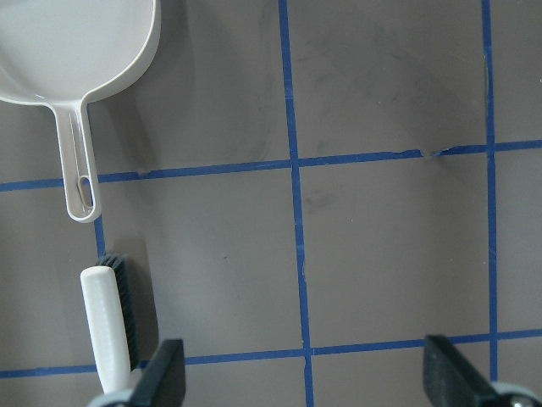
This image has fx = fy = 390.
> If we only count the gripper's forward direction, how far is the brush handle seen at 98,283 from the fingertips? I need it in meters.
approx. 0.265 m
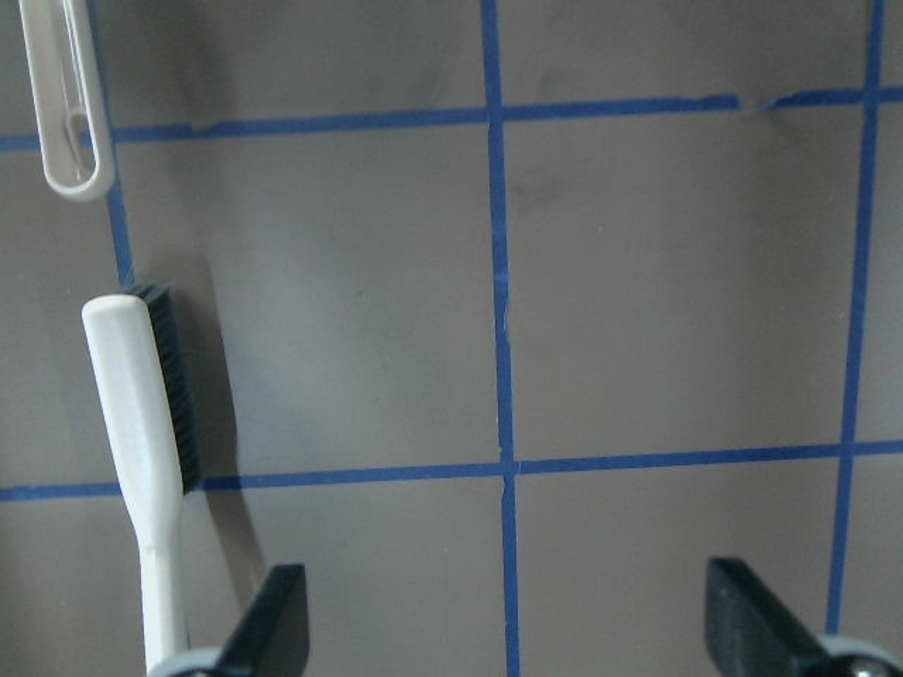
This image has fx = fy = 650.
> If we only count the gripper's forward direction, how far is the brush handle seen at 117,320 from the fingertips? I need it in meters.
approx. 0.220 m
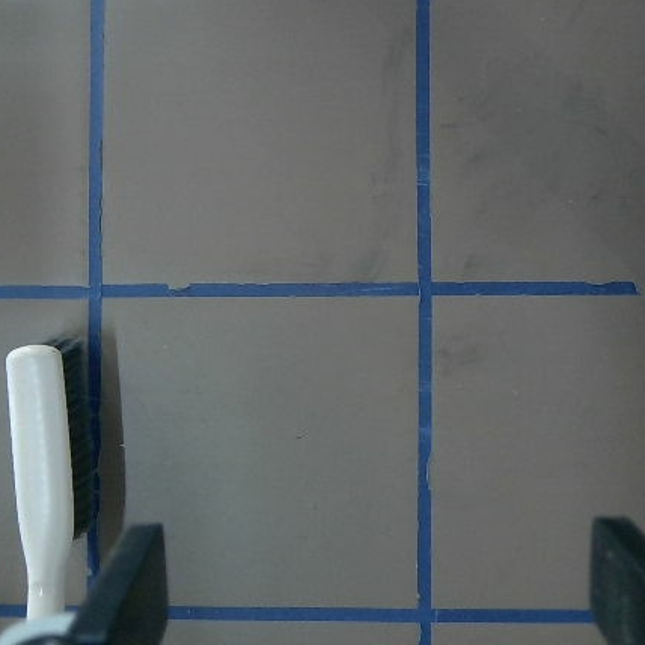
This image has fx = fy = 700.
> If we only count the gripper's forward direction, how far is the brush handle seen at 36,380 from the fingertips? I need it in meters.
approx. 0.300 m
